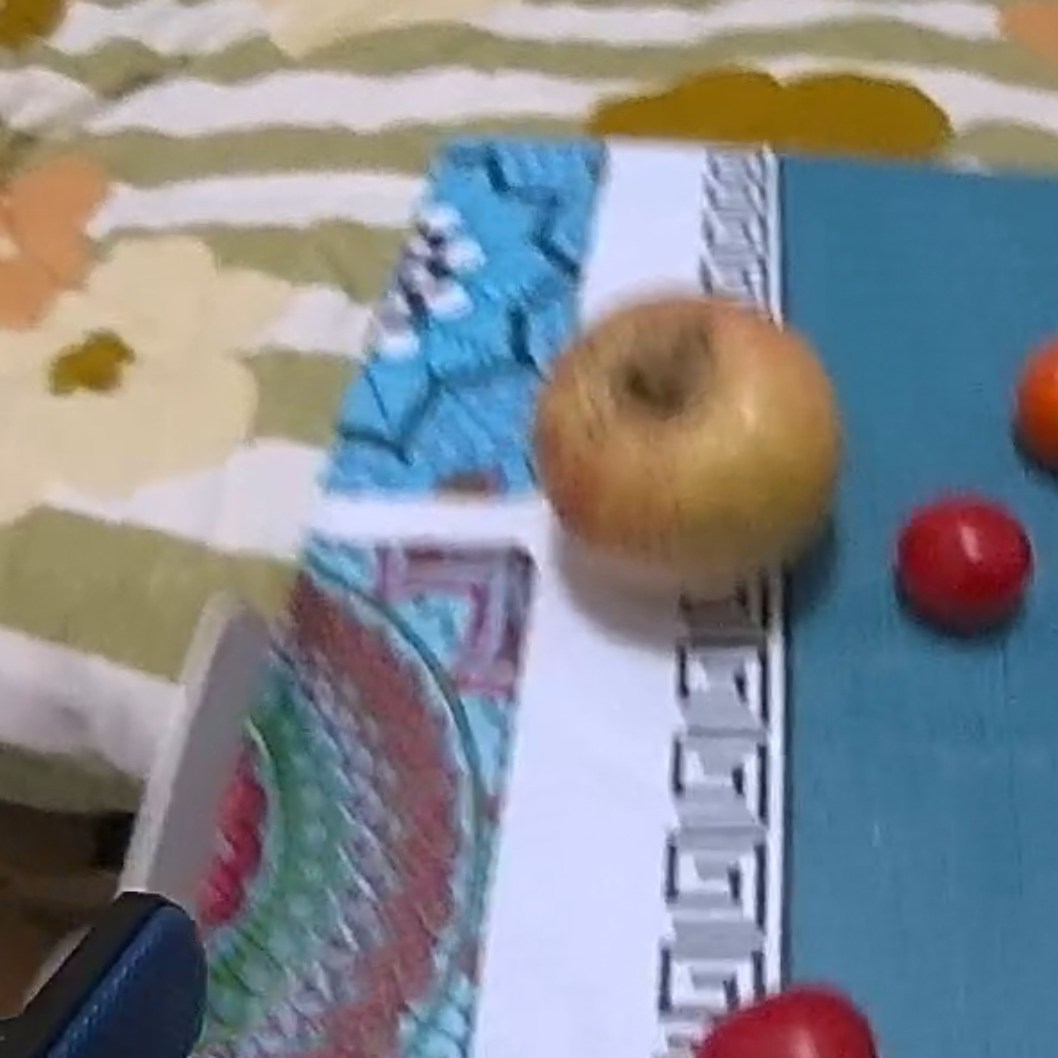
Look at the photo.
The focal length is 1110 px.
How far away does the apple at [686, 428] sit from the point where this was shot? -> Around 23.3 cm
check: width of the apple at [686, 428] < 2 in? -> No
